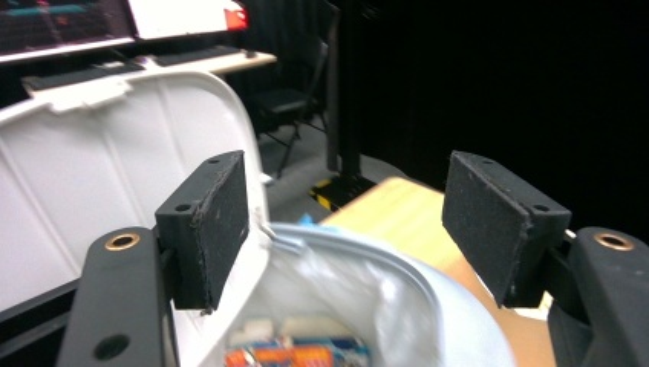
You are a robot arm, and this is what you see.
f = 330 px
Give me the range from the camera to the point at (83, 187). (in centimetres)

13

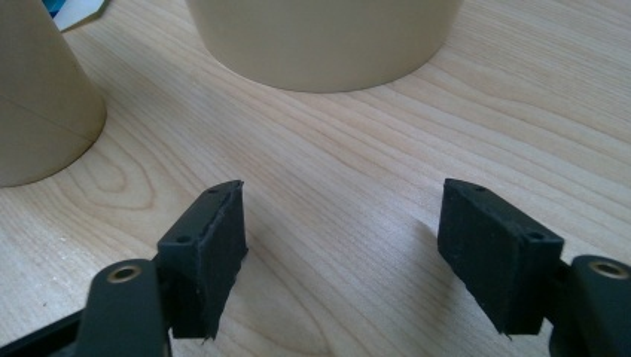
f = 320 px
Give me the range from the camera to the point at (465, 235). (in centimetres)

7

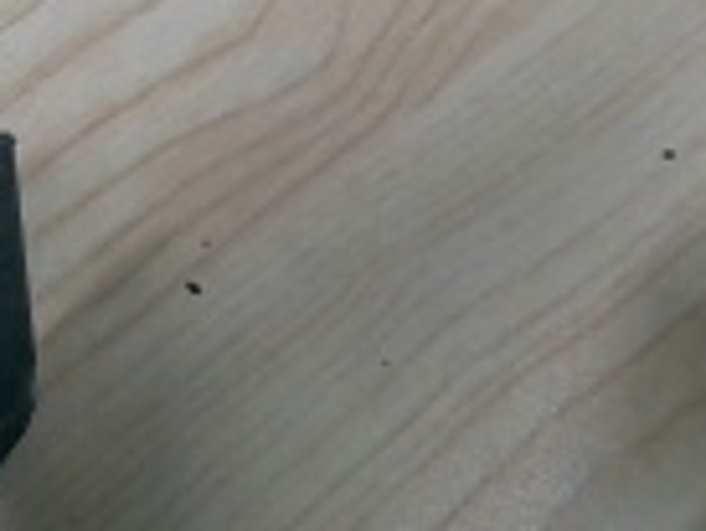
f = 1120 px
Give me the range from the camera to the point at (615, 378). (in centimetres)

11

